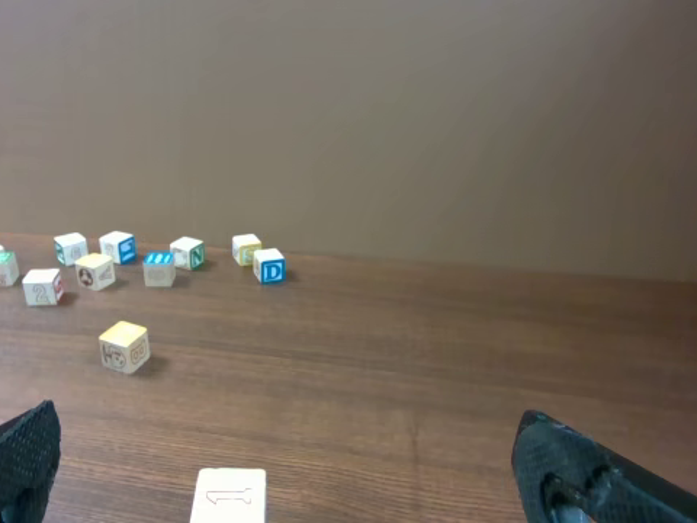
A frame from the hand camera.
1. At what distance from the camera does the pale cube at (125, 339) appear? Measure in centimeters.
The camera sees the pale cube at (125, 339) at a depth of 39.6 centimeters.
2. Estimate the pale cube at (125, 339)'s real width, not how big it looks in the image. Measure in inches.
The pale cube at (125, 339) is roughly 1.5 inches across.
